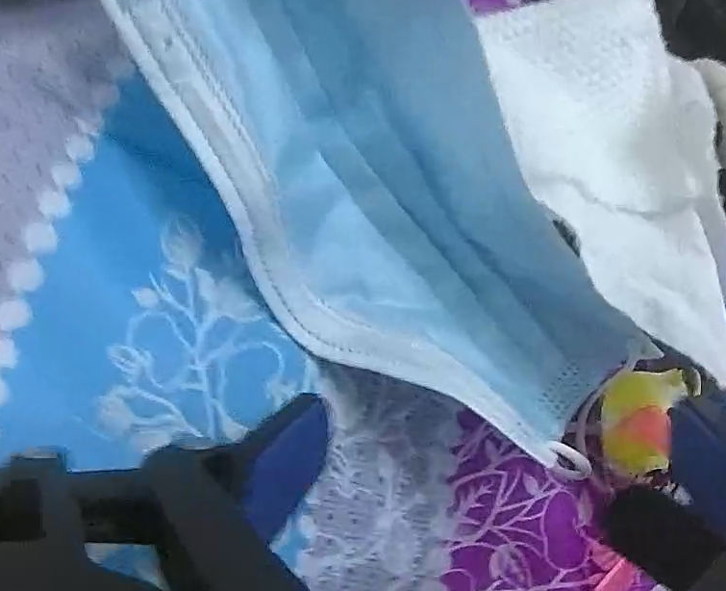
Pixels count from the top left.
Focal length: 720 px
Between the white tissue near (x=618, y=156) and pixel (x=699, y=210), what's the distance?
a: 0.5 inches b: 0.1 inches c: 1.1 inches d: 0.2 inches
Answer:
c
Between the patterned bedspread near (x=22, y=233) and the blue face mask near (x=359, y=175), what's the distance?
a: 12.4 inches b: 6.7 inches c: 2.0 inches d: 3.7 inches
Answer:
d
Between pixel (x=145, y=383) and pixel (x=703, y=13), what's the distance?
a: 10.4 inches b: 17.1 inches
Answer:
a
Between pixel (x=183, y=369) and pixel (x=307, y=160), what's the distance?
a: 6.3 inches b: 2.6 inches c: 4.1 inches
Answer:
b
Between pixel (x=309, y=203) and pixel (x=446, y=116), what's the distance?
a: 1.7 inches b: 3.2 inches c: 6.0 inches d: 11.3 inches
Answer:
a
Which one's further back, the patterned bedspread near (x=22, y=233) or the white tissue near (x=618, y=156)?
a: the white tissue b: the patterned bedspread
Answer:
a
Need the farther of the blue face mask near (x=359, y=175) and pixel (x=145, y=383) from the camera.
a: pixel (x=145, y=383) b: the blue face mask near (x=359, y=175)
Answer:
b
